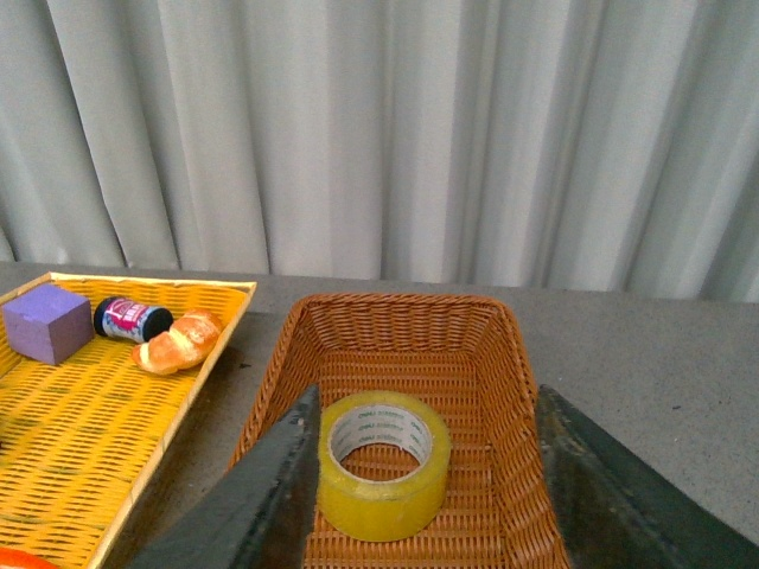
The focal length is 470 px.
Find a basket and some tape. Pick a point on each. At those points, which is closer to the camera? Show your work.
Basket: at (448, 350), depth ≈ 54.7 cm
Tape: at (372, 510), depth ≈ 33.7 cm
Comparison: 33.7 < 54.7
Closer: tape
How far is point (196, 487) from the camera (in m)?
0.402
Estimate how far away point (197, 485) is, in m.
0.404
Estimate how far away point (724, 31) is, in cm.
54.9
